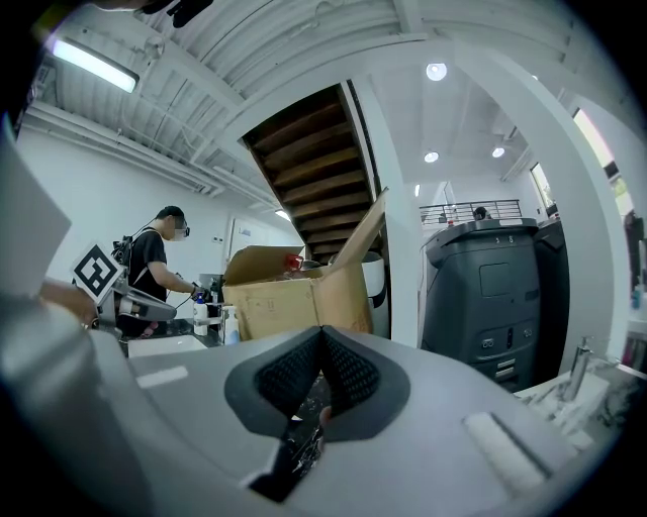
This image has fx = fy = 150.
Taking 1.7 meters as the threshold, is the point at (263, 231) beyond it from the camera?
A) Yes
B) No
A
